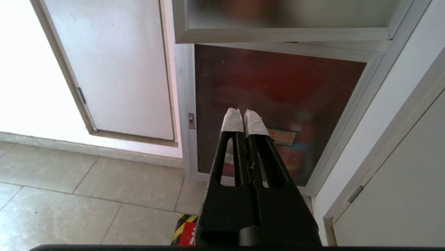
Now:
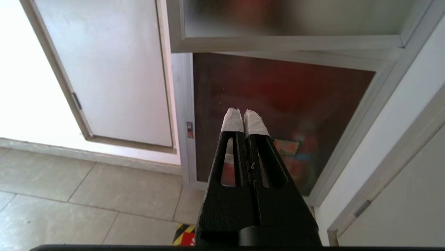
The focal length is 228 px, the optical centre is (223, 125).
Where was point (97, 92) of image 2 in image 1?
[101, 86]
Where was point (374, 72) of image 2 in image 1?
[365, 63]
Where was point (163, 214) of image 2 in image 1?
[165, 205]
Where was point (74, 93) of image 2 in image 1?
[79, 88]
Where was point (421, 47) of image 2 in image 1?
[407, 39]
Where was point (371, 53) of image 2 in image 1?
[361, 45]
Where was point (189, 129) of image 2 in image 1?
[190, 121]
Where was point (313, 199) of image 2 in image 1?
[310, 189]
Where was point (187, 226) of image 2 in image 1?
[189, 216]
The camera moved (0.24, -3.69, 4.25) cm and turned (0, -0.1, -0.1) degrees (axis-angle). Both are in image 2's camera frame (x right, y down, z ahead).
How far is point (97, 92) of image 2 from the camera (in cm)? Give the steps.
Same point in image 1: (101, 86)
Lens distortion: small
With the camera's turn undone = (101, 86) rotated by (0, 0.1, 0.1) degrees = (102, 86)
Disparity in y = 86 - 92 = -6 px, too small to triangulate
Depth ≈ 114.2 cm
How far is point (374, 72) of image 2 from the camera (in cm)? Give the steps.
Same point in image 1: (365, 63)
Lens distortion: small
With the camera's turn undone = (365, 63) rotated by (0, 0.1, 0.1) degrees = (366, 63)
Disparity in y = 63 - 72 = -9 px, too small to triangulate
Depth ≈ 65.5 cm
